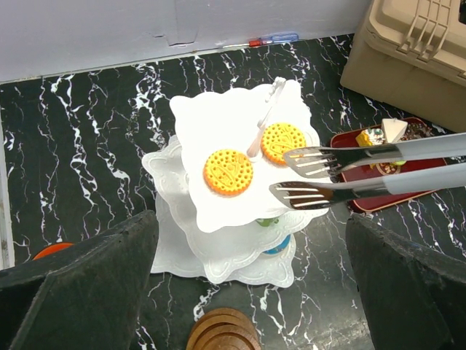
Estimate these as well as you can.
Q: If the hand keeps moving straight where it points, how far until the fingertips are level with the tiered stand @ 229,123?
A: Approx. 18 cm
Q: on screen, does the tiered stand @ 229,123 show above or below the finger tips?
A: Above
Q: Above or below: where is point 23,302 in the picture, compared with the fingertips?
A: Below
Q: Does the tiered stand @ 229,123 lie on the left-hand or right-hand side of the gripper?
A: Left
